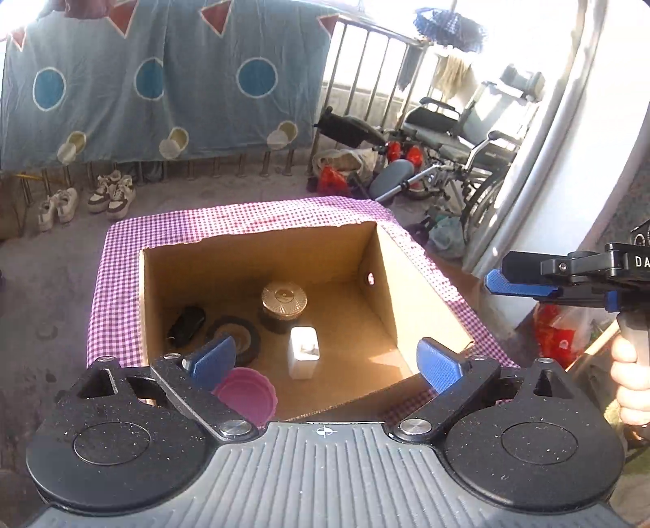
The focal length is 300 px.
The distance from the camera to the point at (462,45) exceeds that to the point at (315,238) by 695 millimeters.
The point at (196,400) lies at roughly 69 millimeters from the camera.
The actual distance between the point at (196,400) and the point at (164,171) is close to 1581 millimeters.
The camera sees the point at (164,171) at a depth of 1337 millimeters.
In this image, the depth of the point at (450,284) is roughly 502 millimeters.
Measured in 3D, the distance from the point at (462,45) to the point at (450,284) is 1310 millimeters.
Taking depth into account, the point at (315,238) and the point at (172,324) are 203 millimeters apart.
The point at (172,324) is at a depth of 323 millimeters.
